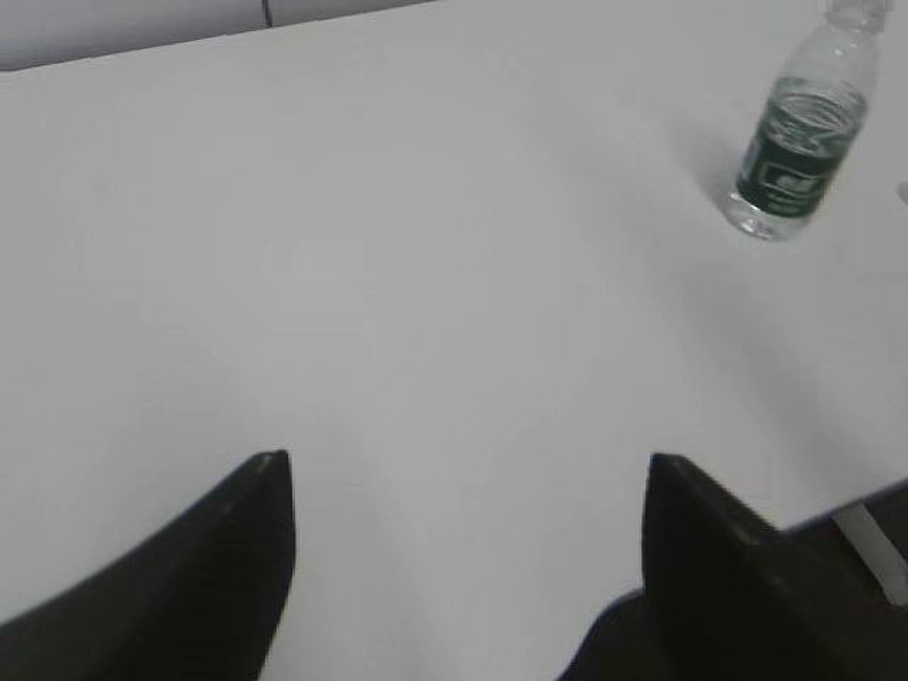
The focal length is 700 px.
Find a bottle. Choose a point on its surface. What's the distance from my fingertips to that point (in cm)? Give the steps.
Where the fingertips would meet: at (467, 501), depth ≈ 12.0 cm
Bottle: at (798, 135), depth ≈ 45.2 cm
Ahead = object depth - fingertip depth = 45.2 - 12.0 = 33.2 cm
Right of the fingertips ≈ 21.8 cm
Down from the fingertips ≈ -14.8 cm
Total distance = √(ahead² + right² + down²) = √(33.2² + 21.8² + (-14.8)²) = 42.4 cm
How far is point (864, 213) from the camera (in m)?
0.532
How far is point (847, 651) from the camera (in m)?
0.065
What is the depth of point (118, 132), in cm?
56.3
